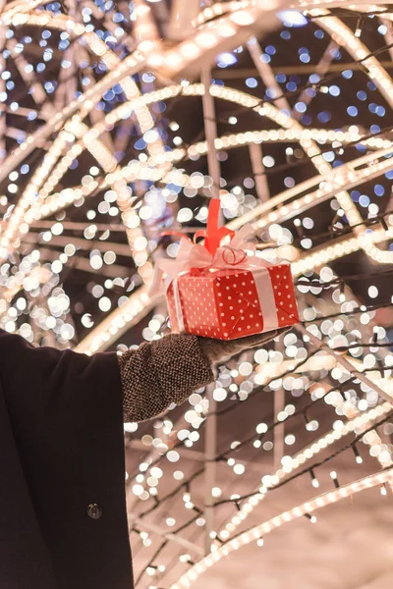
Tell me the distance between the camera and the point at (14, 473). Answer in feet.
5.4 feet or so.
Distance between the coat sleeve at (161, 375) and the knitted glove at (235, 346) please
Answer in feet.
Around 0.4 feet.
What's the distance between the red ribbon bow at (206, 250) and the red gift box at (226, 287)? Answer in feet.
approx 0.4 feet
Please report the distance between the lens and the red gift box. Answer in feet.
5.5 feet or so.
The coat sleeve at (161, 375): less than 4.2 feet from camera? (Y/N)
N
Estimate the distance between the camera and the red ribbon bow. Answer in feet.
I'd estimate 5.8 feet.
10 feet: is the point at (66, 389) farther than that from the camera? (Y/N)
N
